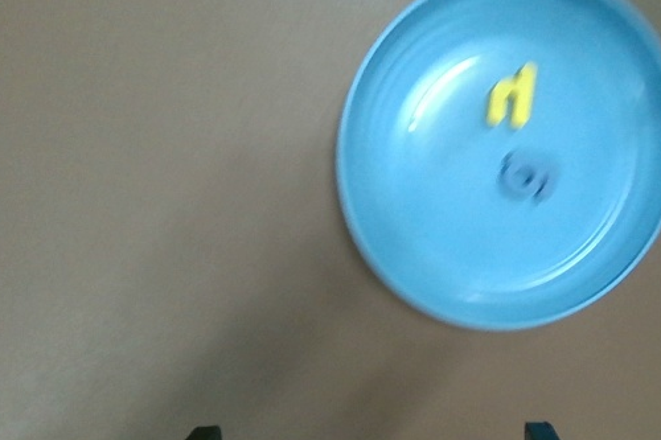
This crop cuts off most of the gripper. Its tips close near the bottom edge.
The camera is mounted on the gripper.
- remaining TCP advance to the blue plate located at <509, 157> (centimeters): 14.6
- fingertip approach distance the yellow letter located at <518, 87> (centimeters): 13.8
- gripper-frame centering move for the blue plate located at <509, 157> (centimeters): right by 7.1 and up by 9.4
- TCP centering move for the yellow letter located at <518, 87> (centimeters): right by 7.4 and up by 13.3
